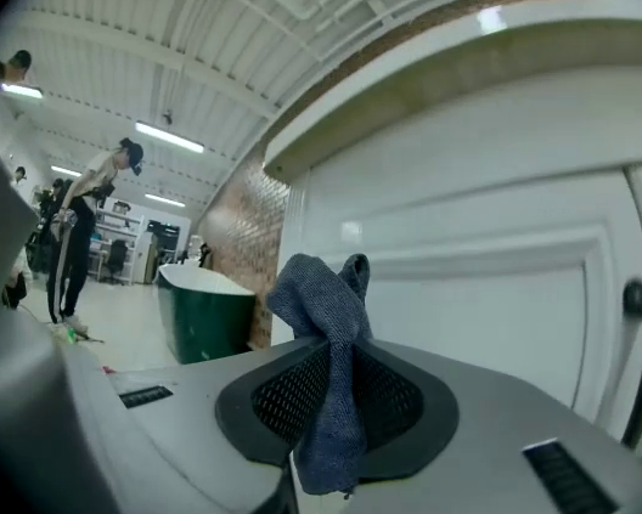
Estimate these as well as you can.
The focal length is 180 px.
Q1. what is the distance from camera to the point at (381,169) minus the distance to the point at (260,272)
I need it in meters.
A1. -1.255 metres

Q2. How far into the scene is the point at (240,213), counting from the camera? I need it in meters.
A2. 2.166 metres

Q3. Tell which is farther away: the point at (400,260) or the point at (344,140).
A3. The point at (344,140)

